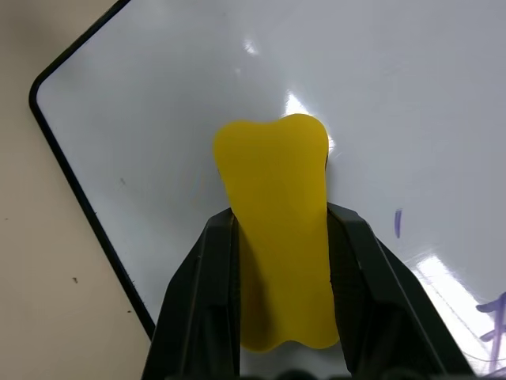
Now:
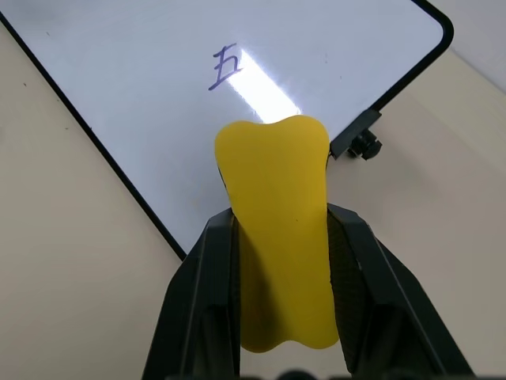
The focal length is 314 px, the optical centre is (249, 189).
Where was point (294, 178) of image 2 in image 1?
moved
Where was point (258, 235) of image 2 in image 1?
moved
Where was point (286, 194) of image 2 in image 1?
moved
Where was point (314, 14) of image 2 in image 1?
out of view
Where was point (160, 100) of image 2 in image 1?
hidden
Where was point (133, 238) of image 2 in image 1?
out of view
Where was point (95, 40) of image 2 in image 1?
hidden
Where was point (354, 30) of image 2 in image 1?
out of view
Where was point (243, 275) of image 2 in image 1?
on the gripper
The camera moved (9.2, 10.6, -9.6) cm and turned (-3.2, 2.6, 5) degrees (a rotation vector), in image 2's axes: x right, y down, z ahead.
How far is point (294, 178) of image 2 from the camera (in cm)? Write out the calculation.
In image 1: it moved, so can't triangulate
Estimated depth ≈ 9.0 cm
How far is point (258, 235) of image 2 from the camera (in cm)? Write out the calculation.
In image 1: it moved, so can't triangulate
Estimated depth ≈ 9.0 cm
